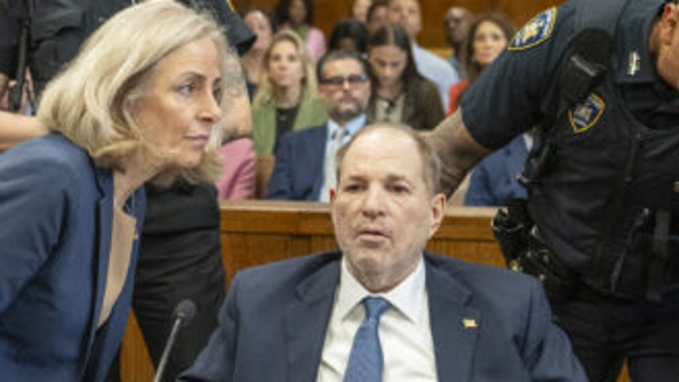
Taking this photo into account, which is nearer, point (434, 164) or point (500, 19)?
point (434, 164)

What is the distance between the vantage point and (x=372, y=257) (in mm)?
2447

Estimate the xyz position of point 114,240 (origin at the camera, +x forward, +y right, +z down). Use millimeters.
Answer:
(2288, -346, 77)

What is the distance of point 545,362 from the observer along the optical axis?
95.5 inches

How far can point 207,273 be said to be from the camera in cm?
314

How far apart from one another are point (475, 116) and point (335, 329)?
21.5 inches

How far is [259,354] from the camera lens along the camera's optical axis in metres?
2.42

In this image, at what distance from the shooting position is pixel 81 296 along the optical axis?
2155 millimetres

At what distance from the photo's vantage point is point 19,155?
2128mm

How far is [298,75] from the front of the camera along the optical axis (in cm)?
623

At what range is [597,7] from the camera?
2.68 m

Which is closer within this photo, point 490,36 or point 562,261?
point 562,261

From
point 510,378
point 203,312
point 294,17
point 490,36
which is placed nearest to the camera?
point 510,378

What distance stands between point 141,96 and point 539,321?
2.54 ft

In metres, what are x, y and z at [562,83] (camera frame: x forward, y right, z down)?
(2.65, 0.41, -0.20)

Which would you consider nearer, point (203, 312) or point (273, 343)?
point (273, 343)

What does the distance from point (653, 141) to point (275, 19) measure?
841 cm

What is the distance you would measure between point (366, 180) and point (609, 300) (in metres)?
0.55

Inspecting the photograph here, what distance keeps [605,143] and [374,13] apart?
771 cm

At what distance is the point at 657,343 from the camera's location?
270 cm

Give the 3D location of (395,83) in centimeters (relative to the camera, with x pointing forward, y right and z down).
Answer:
(597, 23, -44)

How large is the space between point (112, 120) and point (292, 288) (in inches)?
19.3

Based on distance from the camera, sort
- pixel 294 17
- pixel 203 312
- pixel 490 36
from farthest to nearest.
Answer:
pixel 294 17, pixel 490 36, pixel 203 312
